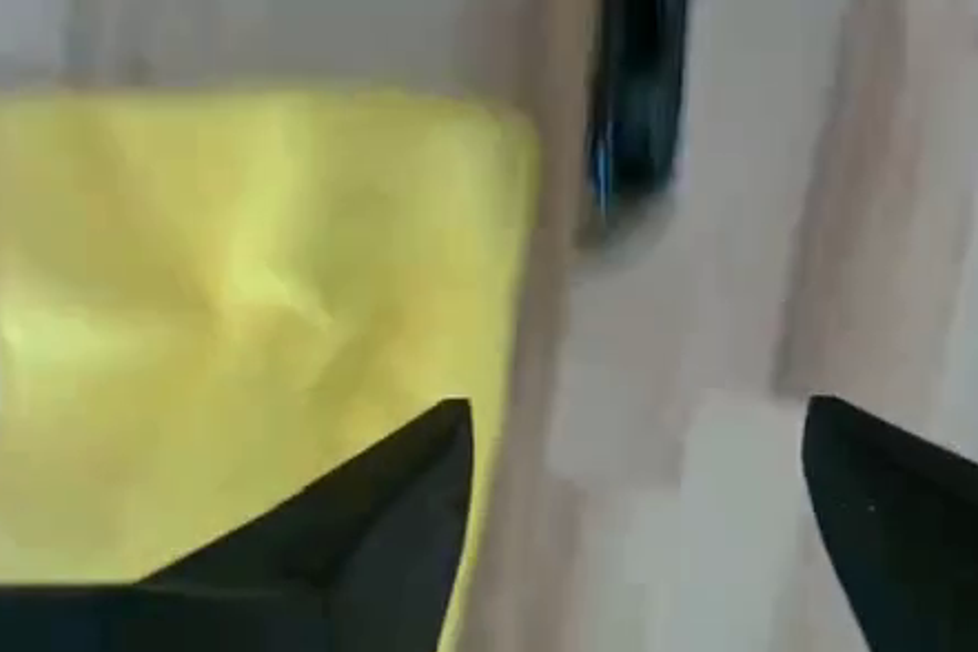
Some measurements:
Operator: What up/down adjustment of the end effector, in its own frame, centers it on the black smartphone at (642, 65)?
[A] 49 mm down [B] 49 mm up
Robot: [B]
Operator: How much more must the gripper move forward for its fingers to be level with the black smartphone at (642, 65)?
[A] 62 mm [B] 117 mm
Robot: [B]
